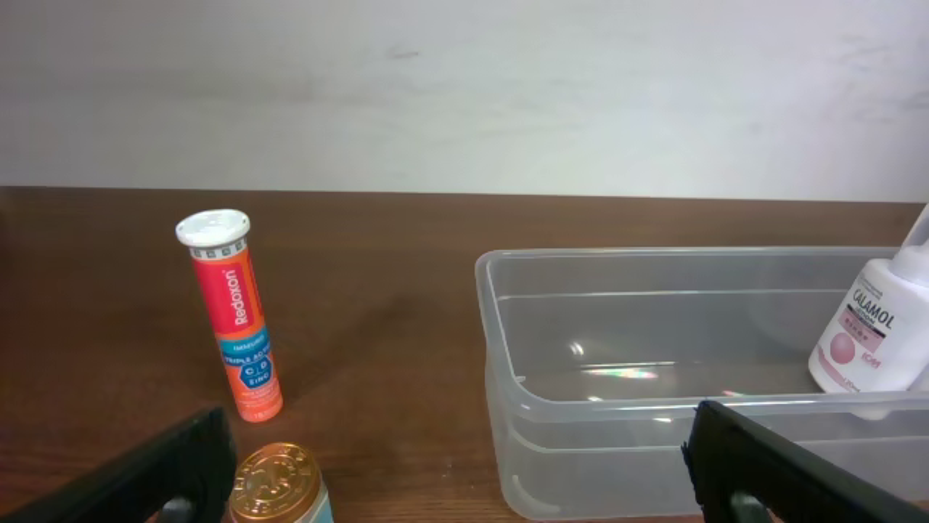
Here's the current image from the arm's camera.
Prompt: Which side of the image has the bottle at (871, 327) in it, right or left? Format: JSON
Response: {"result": "right"}

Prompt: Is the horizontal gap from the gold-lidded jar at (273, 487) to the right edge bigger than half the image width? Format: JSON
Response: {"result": "yes"}

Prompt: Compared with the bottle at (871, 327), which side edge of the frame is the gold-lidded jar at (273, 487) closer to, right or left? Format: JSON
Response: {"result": "left"}

